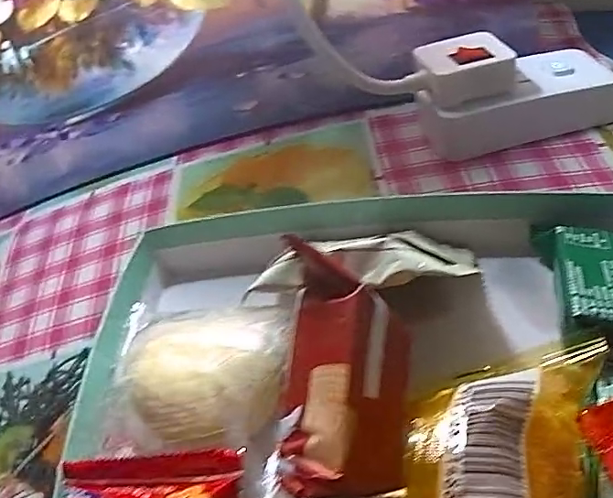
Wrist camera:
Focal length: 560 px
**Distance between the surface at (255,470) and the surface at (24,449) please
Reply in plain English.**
The segment joining the surface at (255,470) and the surface at (24,449) has a length of 14.2 centimeters.

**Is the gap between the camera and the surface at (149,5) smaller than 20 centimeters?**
no

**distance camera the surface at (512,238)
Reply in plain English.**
From the viewpoint of this photo, the surface at (512,238) is 23.8 centimeters away.

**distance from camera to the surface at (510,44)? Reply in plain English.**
From the look of it, the surface at (510,44) is 32.4 centimeters from the camera.

